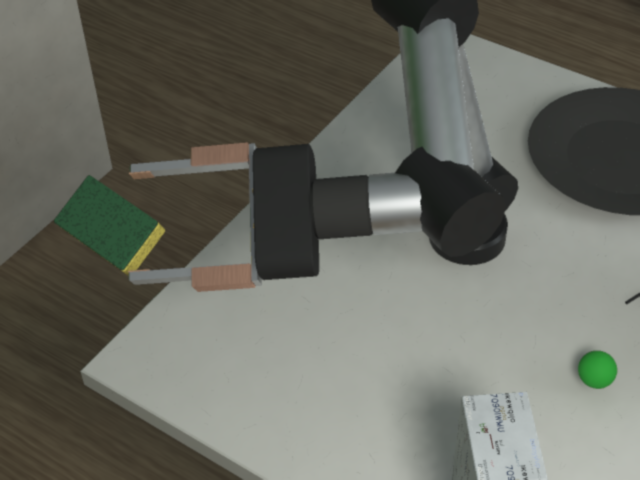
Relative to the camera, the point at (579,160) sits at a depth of 1.51m.
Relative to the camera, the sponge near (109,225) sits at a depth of 1.06m.
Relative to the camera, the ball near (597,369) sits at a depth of 1.23m.
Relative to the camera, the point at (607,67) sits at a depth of 2.80m.
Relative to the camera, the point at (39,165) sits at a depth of 2.35m.
